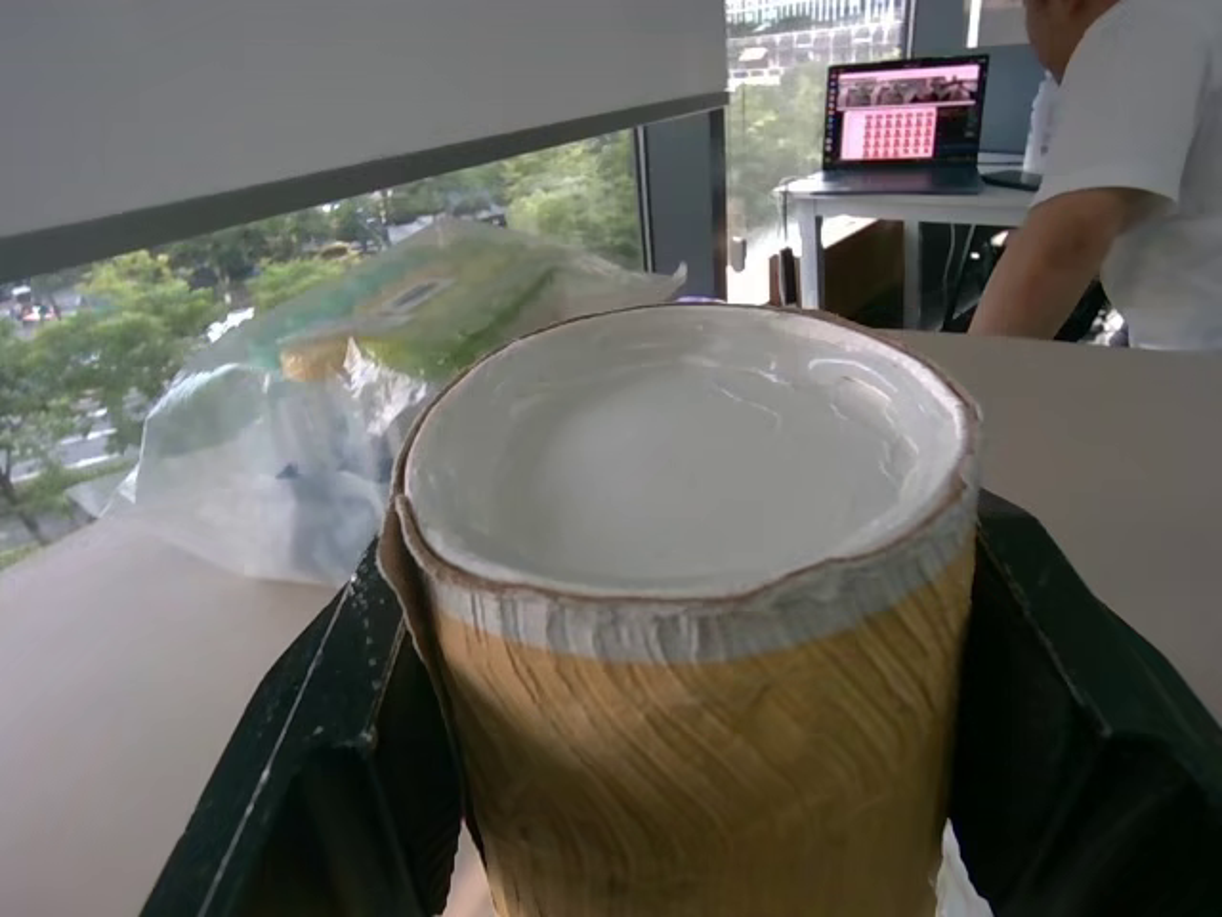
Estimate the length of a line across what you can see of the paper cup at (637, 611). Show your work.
Physical size: about 4.6 cm
Opposite edges: (430, 611), (967, 611)
Size in pixels = 967 - 430 = 537 px
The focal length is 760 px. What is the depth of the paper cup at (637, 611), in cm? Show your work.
Distance from the camera = focal length * physical size / size in pixels = 760 * 4.6 / 537 = 6.5 cm
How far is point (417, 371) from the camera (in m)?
0.335
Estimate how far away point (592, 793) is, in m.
0.061
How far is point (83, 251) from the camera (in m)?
0.506
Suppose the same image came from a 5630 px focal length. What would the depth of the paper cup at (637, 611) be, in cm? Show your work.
Distance from the camera = focal length * physical size / size in pixels = 5630 * 4.6 / 537 = 48.2 cm
